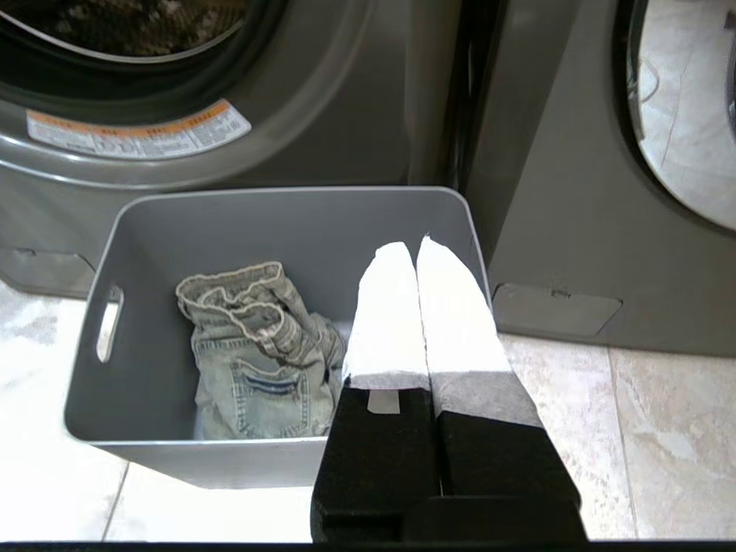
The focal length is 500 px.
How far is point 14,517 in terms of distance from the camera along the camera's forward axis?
0.633m

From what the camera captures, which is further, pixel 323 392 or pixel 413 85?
pixel 323 392

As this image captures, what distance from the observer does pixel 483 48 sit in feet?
1.387

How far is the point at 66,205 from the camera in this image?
58.4cm

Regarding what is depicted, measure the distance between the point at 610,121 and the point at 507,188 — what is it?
12.0 cm

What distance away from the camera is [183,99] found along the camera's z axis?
0.489 meters

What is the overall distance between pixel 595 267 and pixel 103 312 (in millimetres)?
535

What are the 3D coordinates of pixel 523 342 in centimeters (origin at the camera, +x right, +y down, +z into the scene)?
(23.7, 10.1, 75.7)

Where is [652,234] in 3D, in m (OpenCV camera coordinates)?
(0.301, -0.044, 0.520)

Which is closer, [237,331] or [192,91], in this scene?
[192,91]

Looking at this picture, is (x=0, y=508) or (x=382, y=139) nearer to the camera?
(x=382, y=139)

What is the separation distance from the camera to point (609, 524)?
626mm

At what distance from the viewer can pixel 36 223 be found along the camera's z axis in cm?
61.9

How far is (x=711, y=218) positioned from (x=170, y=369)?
2.018 ft

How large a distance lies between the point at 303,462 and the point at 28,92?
463 mm

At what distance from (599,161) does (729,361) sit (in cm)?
49.4

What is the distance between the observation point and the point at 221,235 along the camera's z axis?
58.2cm

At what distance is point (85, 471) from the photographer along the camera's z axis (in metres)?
0.663

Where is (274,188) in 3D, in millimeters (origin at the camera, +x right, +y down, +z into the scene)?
(-102, -95, 539)

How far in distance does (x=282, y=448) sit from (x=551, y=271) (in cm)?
37.4

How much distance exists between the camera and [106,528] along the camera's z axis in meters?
0.624
